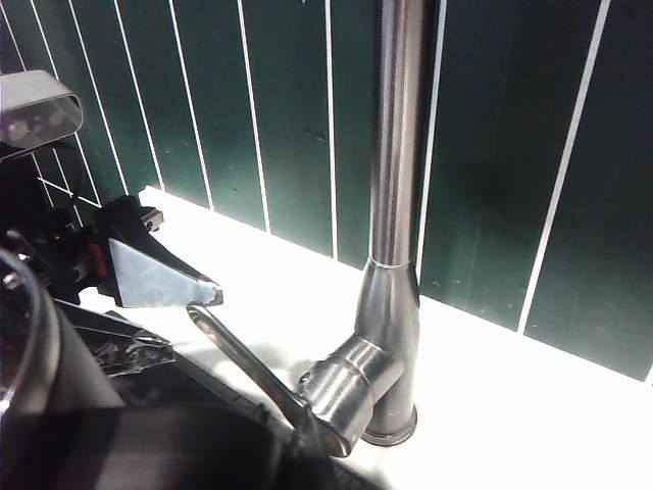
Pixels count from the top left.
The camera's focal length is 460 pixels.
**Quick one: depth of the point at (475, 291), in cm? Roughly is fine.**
32 centimeters

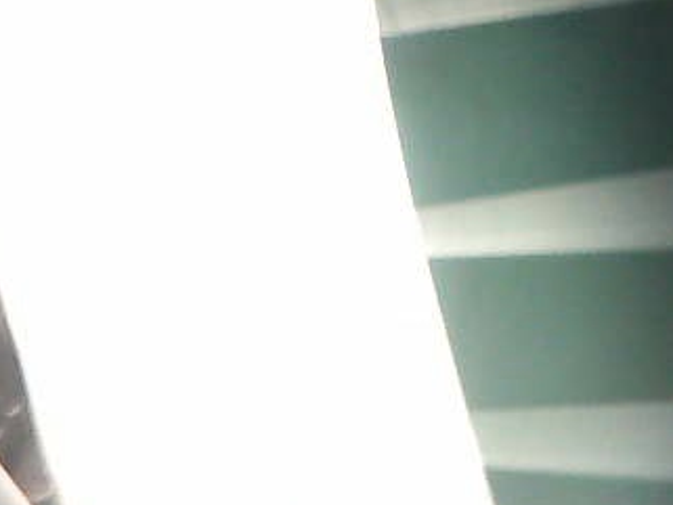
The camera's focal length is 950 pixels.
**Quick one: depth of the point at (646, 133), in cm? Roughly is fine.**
27 centimeters

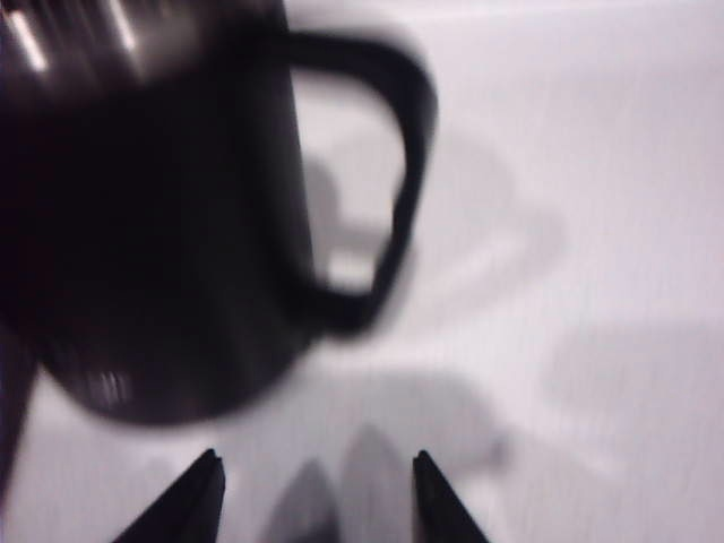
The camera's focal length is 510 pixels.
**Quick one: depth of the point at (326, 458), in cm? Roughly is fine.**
15 centimeters

